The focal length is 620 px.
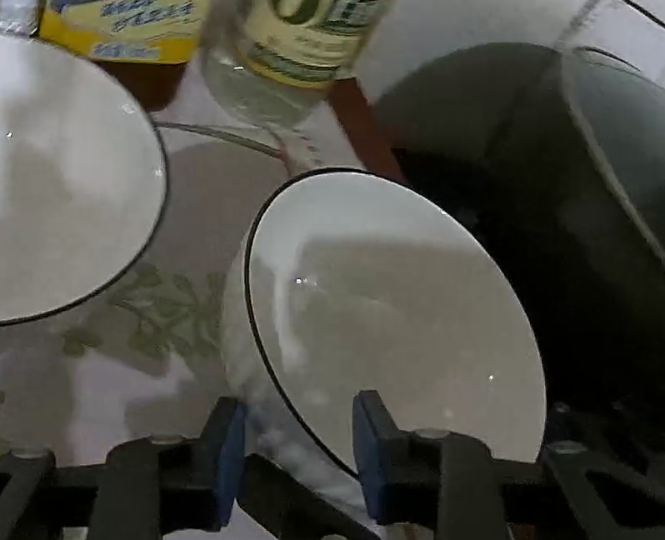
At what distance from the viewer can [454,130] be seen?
469mm

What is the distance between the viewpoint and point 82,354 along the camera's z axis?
0.674ft

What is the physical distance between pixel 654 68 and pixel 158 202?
1.573 feet

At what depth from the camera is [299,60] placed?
0.285 m

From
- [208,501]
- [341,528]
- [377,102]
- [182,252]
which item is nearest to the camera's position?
[208,501]

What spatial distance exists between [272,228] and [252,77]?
123mm

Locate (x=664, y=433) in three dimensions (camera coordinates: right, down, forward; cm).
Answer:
(16.8, 8.2, 27.3)

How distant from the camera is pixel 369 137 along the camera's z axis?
1.160ft

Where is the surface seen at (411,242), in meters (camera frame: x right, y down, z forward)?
(0.029, -0.010, 0.228)

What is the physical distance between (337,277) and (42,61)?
0.435 ft

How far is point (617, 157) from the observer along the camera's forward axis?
268mm

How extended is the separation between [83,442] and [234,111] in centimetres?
18.4

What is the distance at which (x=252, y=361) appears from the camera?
15.7 centimetres

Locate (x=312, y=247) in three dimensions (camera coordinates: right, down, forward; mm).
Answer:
(-7, -8, 218)

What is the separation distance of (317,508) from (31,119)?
0.538 feet

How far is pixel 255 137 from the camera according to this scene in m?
0.308

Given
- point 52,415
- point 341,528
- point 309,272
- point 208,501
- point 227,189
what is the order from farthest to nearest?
point 227,189 → point 309,272 → point 52,415 → point 341,528 → point 208,501

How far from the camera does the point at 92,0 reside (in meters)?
0.218

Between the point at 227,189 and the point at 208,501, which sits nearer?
the point at 208,501

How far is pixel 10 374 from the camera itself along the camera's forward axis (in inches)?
7.39

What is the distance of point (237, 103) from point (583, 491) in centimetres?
26.4

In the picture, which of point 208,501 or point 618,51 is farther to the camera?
point 618,51
